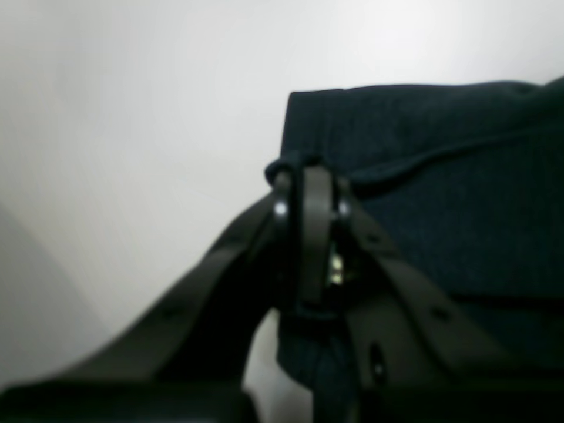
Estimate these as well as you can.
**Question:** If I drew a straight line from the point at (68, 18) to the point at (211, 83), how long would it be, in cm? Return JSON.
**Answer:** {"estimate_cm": 10.8}

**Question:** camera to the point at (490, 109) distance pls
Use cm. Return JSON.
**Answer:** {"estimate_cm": 11.2}

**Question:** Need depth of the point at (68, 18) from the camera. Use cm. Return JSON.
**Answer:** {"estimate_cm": 19.6}

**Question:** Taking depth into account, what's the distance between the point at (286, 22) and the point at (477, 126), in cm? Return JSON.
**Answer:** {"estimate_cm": 9.6}

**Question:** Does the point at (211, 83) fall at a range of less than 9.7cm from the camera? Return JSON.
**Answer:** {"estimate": false}

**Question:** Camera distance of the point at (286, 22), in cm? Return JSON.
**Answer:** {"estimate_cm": 14.9}

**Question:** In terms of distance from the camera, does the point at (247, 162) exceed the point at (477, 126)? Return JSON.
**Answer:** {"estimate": true}

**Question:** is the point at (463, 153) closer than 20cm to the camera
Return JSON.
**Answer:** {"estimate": true}

